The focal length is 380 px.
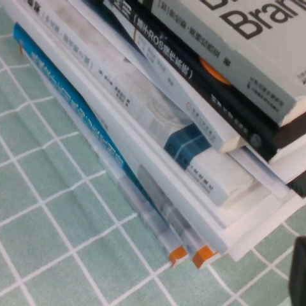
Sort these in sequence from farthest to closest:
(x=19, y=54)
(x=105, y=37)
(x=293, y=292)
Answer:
(x=19, y=54), (x=105, y=37), (x=293, y=292)

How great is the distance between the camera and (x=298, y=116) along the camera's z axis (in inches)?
7.69

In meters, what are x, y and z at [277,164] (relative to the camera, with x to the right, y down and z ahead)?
(0.067, 0.006, 0.207)

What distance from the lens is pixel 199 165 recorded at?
8.30 inches

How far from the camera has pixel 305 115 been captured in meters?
0.197

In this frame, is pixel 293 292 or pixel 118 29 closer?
pixel 293 292

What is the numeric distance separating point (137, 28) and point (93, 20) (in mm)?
53

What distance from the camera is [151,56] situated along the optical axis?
23.4 centimetres

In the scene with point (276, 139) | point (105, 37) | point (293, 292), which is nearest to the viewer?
point (293, 292)

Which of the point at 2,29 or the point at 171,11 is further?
the point at 2,29

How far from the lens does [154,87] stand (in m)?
0.242

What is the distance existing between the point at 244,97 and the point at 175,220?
3.75 inches

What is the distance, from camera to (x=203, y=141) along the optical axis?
22.1cm

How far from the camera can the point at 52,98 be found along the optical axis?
0.380 m

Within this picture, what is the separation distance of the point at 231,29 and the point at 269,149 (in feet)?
0.208

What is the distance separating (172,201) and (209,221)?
0.030 metres

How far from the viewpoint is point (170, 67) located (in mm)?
223

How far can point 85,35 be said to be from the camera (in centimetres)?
26.5

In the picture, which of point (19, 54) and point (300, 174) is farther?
point (19, 54)

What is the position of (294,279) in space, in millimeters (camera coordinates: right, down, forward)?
(41, 37, 110)

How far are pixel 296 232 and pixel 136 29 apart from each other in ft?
0.670

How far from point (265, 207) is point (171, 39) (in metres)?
0.109

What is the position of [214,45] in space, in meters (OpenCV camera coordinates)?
(0.031, -0.055, 0.196)
